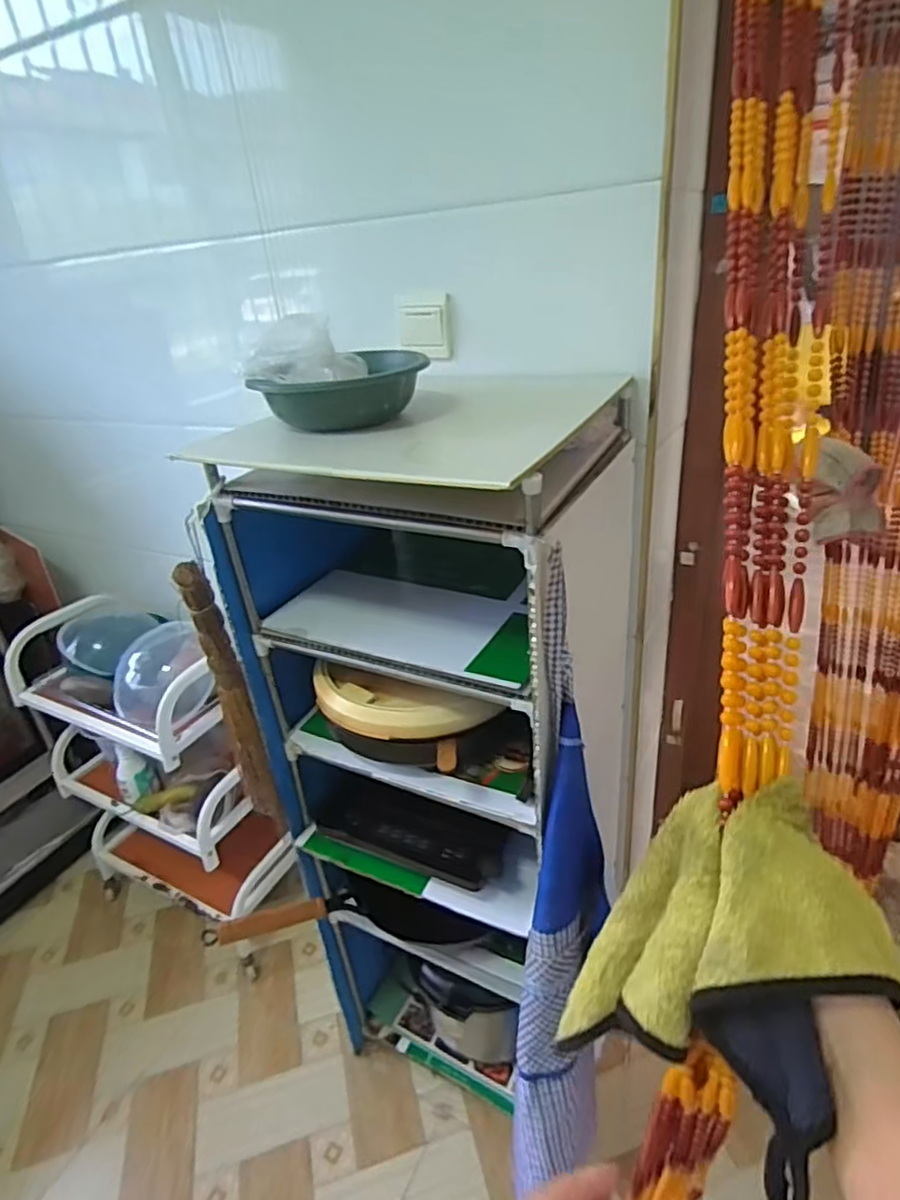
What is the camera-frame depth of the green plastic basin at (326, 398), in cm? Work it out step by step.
Edges: (267, 402), (430, 362)
Physical span parallel to the image plane ≈ 20.7 cm
Apparent span = √((430 − 267)² + (402 − 362)²) = 168 px
Focal length ≈ 640 px
Depth = focal length × physical span / apparent span = 640 × 20.7 / 168 = 78.9 cm
